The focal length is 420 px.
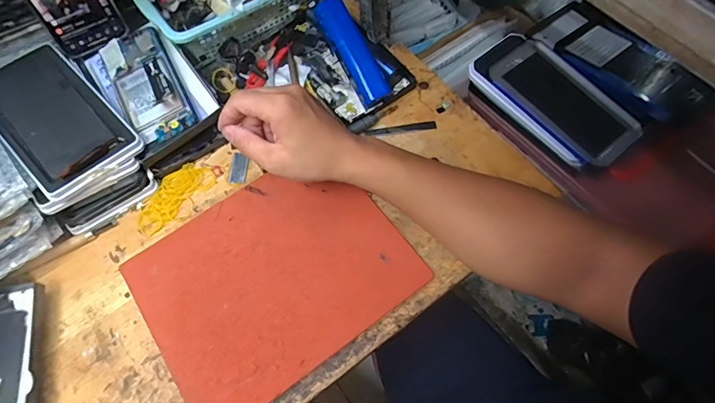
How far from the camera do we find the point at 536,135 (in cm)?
48.6

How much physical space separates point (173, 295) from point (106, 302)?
7.1cm

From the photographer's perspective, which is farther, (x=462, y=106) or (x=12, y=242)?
(x=462, y=106)

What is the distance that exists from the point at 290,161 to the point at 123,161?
0.610 ft

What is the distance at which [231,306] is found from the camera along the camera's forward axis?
0.42m

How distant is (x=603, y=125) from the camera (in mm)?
479

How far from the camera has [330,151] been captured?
1.264 ft

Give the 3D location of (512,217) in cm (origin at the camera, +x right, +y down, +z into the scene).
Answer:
(13.4, 1.4, 36.8)

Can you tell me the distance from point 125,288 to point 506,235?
37.9 centimetres

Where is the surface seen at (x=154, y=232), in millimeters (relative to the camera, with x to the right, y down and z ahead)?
(-219, 33, 458)

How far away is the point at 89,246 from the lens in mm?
451

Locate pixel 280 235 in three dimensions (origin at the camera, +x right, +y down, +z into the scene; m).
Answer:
(-0.082, 0.036, 0.445)

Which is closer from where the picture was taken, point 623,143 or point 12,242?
point 12,242

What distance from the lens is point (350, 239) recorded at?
441 mm

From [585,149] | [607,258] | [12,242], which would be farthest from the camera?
[585,149]

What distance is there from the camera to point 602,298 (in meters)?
0.35

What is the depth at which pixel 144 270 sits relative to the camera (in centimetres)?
43.6

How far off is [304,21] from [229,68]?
127 millimetres

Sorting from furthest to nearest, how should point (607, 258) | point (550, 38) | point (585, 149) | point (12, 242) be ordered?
point (550, 38) > point (585, 149) > point (12, 242) > point (607, 258)

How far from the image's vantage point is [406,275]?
0.42 metres

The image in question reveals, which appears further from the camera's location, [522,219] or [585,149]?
[585,149]

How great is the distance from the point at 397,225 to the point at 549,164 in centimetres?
19.9

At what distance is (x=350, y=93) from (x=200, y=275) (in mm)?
269
